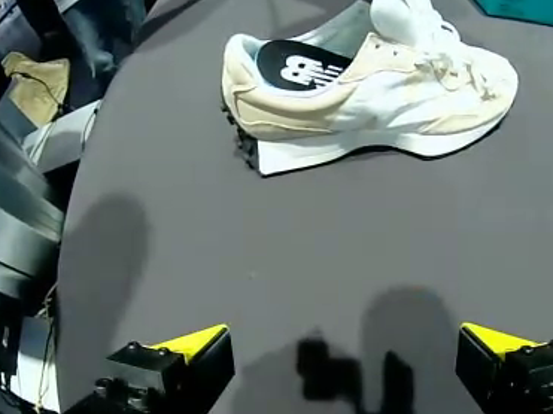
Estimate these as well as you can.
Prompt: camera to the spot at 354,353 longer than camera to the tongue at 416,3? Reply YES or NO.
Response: YES

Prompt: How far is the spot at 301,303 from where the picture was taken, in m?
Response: 0.240 metres

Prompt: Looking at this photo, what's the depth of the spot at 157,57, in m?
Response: 0.442 metres

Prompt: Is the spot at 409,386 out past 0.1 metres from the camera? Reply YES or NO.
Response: YES

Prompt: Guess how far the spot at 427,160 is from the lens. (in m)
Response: 0.269 metres

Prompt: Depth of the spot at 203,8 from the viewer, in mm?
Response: 491 millimetres

